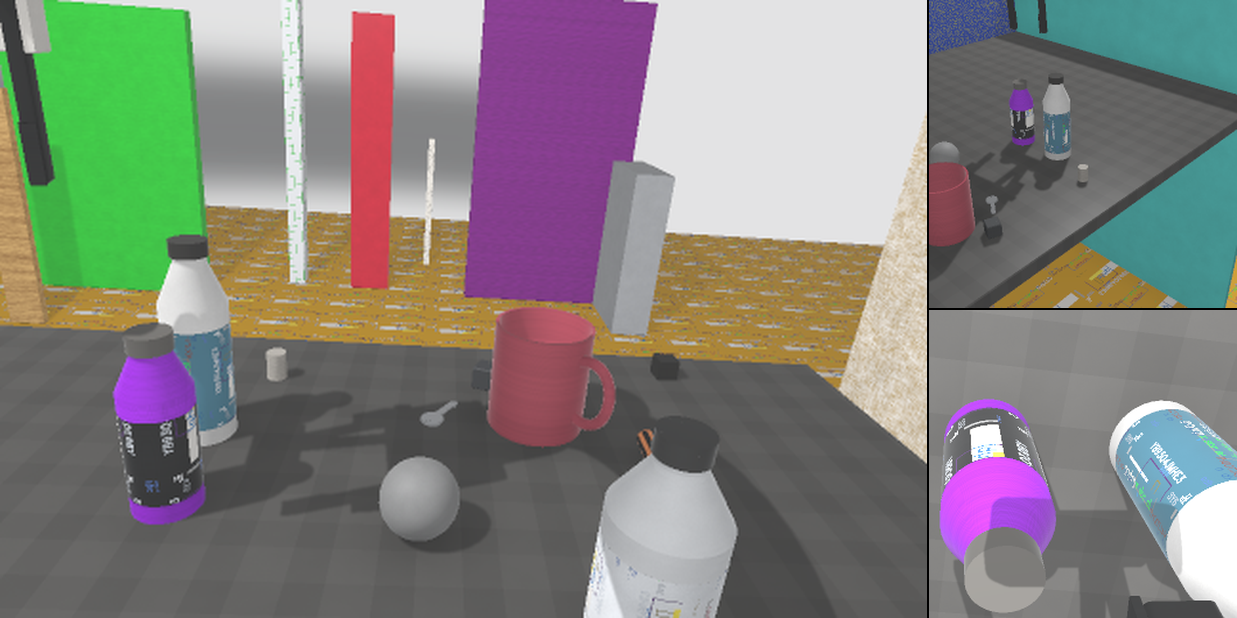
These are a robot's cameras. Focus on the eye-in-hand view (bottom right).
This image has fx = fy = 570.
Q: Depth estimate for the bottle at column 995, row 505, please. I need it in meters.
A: 0.219 m
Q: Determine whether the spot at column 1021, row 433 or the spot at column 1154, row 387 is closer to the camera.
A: the spot at column 1021, row 433
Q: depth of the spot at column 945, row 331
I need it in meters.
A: 0.296 m
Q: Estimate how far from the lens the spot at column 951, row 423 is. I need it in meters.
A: 0.307 m
